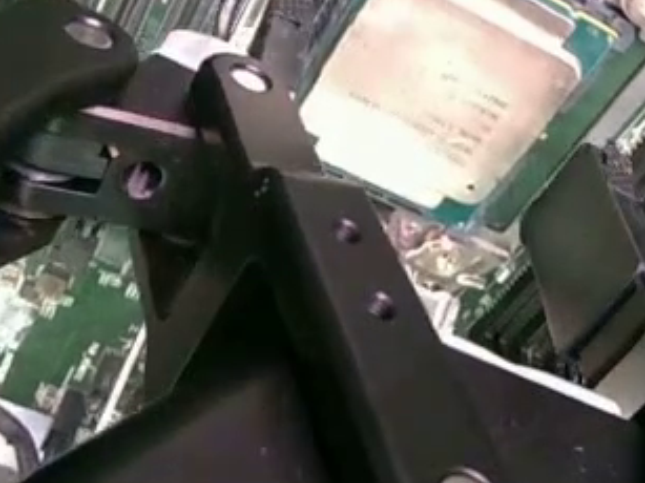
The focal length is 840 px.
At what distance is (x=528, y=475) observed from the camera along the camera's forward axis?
81 mm

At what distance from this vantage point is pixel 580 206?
0.465ft

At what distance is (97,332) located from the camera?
8.40 inches

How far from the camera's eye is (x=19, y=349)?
0.220 m

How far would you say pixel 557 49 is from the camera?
0.143 meters

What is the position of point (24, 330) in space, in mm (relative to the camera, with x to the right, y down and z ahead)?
(-74, 22, 215)

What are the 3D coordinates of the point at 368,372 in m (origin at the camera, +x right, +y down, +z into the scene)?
(0.004, 0.011, 0.074)

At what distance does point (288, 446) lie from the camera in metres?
0.073

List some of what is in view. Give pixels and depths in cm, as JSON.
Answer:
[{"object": "cpu", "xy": [444, 82], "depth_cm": 14.9}]

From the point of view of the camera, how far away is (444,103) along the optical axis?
0.497 feet

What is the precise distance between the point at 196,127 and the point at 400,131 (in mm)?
56

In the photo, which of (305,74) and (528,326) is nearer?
(305,74)

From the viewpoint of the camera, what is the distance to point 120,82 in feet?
0.343

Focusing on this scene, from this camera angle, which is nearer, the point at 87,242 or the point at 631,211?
the point at 631,211

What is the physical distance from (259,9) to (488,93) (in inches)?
1.76

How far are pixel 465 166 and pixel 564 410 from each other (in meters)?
0.078

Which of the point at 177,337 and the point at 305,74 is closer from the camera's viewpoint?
the point at 177,337
